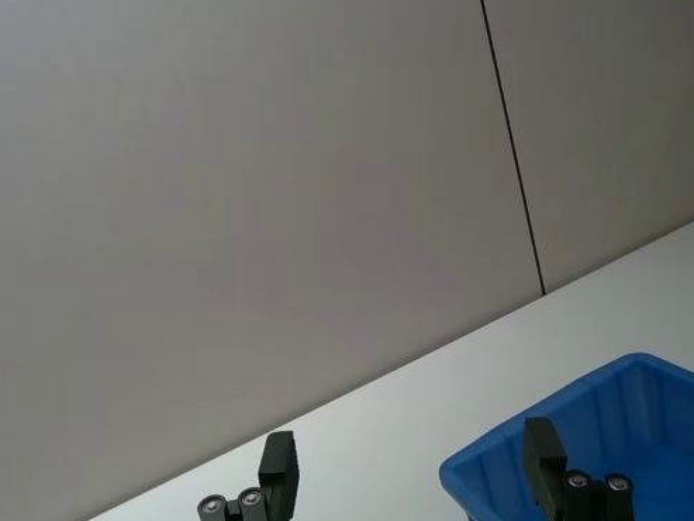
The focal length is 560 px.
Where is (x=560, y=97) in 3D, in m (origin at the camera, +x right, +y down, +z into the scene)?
(0.246, -0.187, 0.621)

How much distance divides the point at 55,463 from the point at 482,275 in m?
0.463

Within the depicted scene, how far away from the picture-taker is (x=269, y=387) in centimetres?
56.5

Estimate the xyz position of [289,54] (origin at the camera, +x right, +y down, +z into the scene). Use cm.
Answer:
(-5.3, -19.0, 51.3)

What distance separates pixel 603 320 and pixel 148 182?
468mm

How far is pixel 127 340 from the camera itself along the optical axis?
50.7 cm

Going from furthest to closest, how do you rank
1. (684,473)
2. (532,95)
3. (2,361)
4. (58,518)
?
(532,95) → (58,518) → (2,361) → (684,473)

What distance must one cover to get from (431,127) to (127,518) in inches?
18.52

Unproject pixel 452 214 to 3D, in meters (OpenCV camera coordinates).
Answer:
(0.116, -0.050, 0.603)

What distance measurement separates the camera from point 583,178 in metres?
0.654

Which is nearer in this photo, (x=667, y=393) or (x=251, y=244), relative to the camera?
(x=667, y=393)

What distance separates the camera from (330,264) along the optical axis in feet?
1.848

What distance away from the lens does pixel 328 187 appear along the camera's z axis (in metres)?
0.548

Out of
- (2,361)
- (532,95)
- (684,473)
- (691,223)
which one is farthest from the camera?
(691,223)

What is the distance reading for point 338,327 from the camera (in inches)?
22.83

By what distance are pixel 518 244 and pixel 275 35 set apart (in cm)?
35.2

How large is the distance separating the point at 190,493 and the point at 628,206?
1.969 feet

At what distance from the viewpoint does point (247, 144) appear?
0.514 metres

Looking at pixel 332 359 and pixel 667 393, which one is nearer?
pixel 667 393

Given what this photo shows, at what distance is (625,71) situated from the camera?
641mm

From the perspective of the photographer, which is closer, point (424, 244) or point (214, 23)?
point (214, 23)

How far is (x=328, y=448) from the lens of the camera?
1.684 ft

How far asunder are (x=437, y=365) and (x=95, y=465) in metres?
0.343
